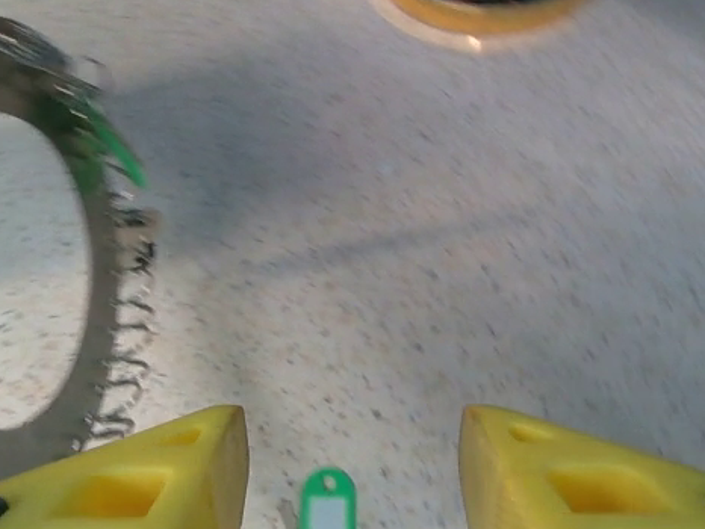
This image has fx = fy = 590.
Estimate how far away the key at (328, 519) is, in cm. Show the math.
Real span: about 2.3 cm
Edges: (300, 519), (356, 519)
Span in the image = 356 - 300 = 56 px
Distance = focal length * real span / span in the image = 590 * 2.3 / 56 = 24.2 cm
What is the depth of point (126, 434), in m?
0.26
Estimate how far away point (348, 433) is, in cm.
25.9
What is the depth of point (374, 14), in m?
0.41
